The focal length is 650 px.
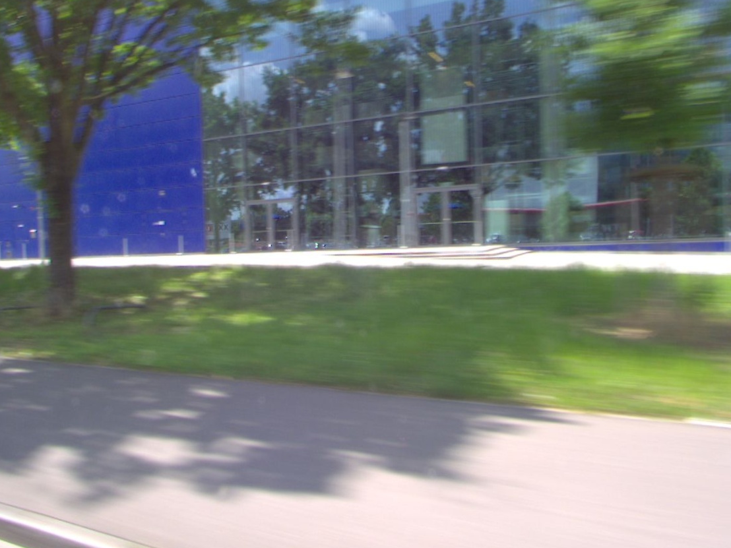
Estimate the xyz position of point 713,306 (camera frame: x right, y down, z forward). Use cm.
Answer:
(402, 36, 785)

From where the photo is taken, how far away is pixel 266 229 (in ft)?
94.4

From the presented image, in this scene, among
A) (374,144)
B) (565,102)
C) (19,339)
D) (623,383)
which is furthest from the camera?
(374,144)

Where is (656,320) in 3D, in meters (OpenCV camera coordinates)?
(3.23, 0.49, 7.52)

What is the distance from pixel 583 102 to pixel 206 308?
7.12m

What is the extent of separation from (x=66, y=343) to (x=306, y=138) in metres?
33.2

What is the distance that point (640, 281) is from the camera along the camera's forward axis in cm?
1036

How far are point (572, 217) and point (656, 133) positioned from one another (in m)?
16.7

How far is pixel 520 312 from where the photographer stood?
9029mm

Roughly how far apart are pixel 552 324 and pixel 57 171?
9.12 meters

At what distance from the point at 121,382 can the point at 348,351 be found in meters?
2.40

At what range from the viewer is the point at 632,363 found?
606cm

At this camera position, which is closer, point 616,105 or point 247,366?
point 247,366

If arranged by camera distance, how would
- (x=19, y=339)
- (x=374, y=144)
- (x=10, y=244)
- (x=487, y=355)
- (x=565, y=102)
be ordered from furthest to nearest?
(x=374, y=144) > (x=10, y=244) > (x=19, y=339) > (x=565, y=102) > (x=487, y=355)

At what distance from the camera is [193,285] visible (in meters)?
14.3

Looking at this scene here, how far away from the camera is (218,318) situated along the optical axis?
10318 mm

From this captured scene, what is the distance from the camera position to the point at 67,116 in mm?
11573

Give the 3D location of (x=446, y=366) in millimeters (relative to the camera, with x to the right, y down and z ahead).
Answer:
(717, 801, 5951)

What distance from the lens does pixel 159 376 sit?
270 inches

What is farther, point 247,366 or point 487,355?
point 247,366

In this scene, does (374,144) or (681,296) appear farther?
(374,144)

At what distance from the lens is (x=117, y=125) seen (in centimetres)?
3199

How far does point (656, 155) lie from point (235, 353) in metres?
5.24
